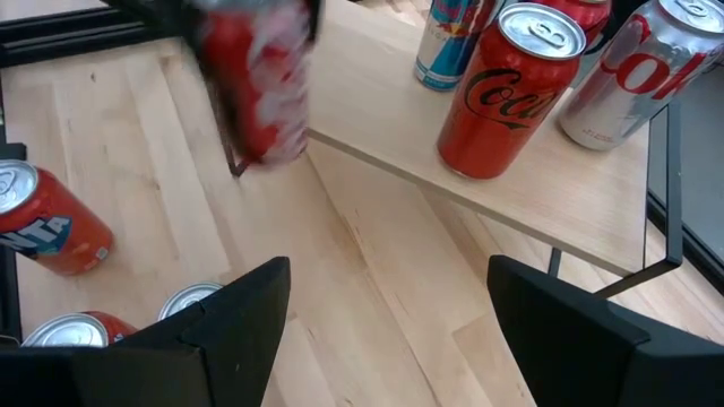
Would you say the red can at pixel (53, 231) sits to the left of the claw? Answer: Yes
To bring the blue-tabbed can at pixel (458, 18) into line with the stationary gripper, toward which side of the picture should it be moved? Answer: Left
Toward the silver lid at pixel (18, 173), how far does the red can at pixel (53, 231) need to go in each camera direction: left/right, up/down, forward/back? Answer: Left: 1 cm, up: 5 cm, back: 2 cm
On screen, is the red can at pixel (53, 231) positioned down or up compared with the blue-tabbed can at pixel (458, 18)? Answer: Down
